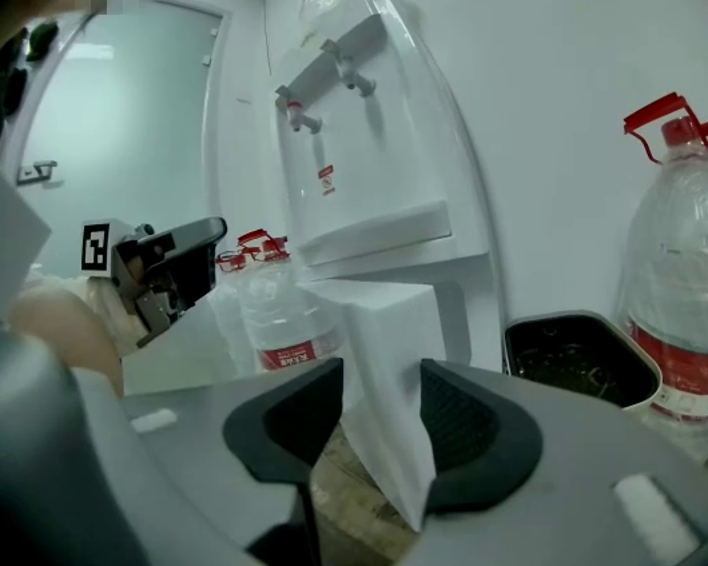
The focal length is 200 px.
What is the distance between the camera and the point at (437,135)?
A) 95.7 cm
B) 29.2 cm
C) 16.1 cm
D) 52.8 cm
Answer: C) 16.1 cm
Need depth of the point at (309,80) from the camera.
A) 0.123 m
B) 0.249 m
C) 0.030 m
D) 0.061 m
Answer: B) 0.249 m
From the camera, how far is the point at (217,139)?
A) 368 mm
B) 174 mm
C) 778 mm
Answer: C) 778 mm
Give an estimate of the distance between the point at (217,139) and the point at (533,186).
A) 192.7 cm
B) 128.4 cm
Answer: B) 128.4 cm
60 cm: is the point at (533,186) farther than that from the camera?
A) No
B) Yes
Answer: A) No
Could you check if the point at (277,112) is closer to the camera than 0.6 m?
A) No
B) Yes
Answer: B) Yes
